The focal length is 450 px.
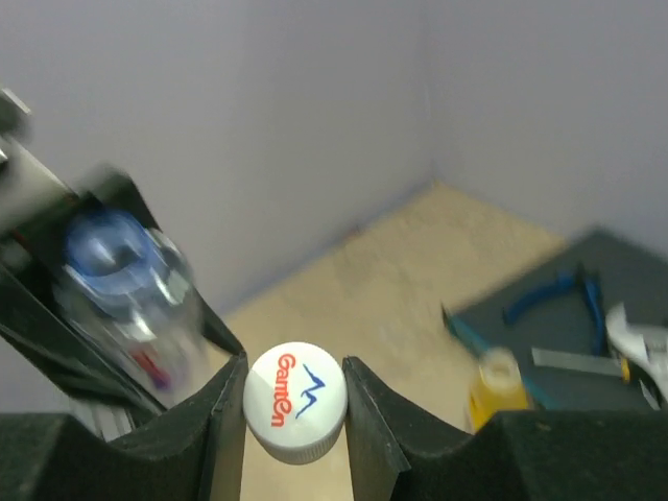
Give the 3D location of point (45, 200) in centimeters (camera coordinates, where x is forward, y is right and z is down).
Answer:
(22.3, -14.9, -2.6)

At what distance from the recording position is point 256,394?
123 millimetres

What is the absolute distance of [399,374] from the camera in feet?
2.118

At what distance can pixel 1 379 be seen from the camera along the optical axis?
662mm

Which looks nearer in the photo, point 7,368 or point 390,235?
point 7,368

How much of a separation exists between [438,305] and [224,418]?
0.671 metres

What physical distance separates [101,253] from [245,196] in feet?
1.961

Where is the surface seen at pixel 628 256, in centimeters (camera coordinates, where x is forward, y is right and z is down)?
(66.5, 41.6, 0.8)

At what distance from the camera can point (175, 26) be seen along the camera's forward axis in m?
0.588

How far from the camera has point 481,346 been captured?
0.606 m

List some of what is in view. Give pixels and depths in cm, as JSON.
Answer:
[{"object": "loose white cap", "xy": [294, 405], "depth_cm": 12.2}]

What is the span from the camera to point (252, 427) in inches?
4.68

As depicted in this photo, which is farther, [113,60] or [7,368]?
[7,368]

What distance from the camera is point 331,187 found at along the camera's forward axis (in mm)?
847

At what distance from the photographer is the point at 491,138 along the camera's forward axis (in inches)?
31.79

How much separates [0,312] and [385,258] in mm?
685

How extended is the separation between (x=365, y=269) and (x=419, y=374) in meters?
0.238

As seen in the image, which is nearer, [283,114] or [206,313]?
[206,313]
